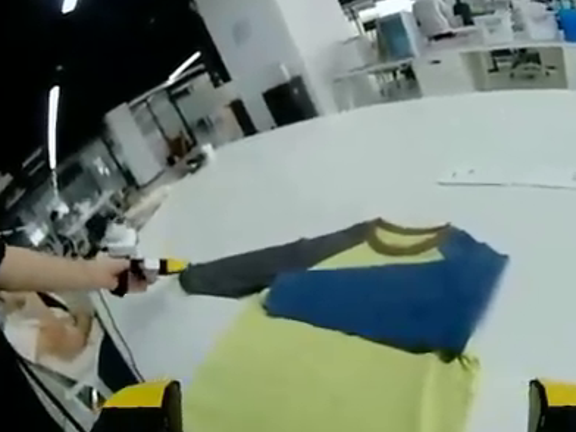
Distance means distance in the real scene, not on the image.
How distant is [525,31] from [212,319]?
2511mm

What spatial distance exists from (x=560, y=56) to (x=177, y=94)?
6.09 meters

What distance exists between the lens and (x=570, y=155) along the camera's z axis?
399 mm

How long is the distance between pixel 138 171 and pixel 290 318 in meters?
6.24

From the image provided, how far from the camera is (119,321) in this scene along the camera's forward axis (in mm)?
701

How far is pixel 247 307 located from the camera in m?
0.49

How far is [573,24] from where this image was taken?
1.14 metres

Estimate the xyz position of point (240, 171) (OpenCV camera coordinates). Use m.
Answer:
(-0.190, -0.176, 1.210)

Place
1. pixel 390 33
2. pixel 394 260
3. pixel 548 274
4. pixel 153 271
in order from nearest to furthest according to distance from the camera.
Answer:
pixel 548 274, pixel 394 260, pixel 153 271, pixel 390 33

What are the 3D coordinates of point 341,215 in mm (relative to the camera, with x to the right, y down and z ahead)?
(101, -2, 586)

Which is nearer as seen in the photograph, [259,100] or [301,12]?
[301,12]

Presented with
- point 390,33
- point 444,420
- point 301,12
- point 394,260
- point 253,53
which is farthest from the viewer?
point 253,53

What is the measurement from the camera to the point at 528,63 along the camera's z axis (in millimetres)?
3125

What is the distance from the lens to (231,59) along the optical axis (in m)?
3.18

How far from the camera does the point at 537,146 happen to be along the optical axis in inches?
18.58

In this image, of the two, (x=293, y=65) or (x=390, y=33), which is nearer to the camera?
(x=390, y=33)

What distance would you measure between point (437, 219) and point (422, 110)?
1.996 ft

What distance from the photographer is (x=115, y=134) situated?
5426 millimetres

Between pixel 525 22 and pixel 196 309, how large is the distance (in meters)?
2.53

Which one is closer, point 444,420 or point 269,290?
point 444,420

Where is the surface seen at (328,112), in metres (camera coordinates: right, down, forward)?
(0.362, -1.024, 2.937)

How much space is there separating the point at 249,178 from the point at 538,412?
41.20 inches

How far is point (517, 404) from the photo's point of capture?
7.04 inches
